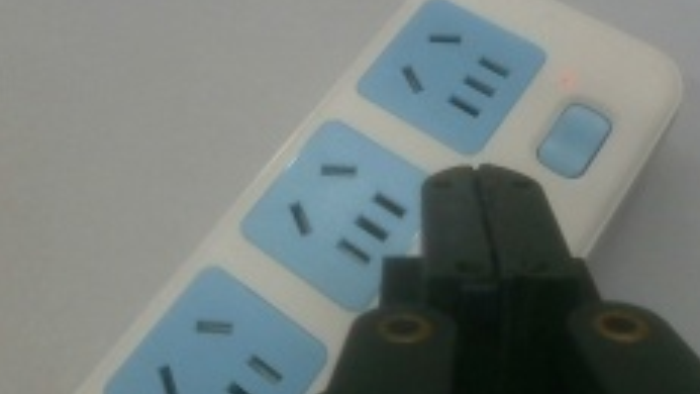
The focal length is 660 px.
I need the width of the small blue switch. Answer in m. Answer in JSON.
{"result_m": 0.011}
